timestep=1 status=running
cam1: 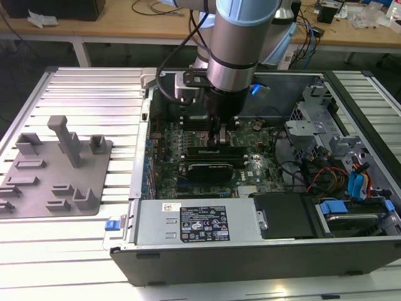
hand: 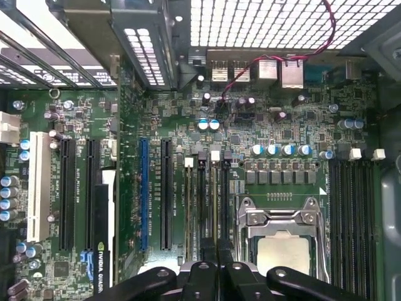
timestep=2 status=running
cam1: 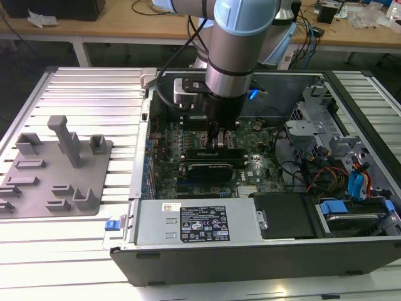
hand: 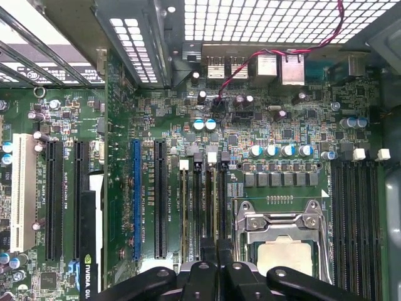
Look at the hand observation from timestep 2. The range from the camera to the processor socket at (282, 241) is 19.4 cm.
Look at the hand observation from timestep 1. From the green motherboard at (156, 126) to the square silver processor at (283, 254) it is 14.9 cm.
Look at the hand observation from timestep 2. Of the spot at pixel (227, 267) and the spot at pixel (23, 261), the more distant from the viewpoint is the spot at pixel (23, 261).
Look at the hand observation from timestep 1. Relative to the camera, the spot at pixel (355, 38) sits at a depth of 16.6 cm.
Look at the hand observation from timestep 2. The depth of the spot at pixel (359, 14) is 13.8 cm.
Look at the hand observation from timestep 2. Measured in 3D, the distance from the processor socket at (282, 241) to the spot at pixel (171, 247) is 8.7 cm.
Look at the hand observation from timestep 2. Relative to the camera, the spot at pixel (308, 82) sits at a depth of 20.8 cm.
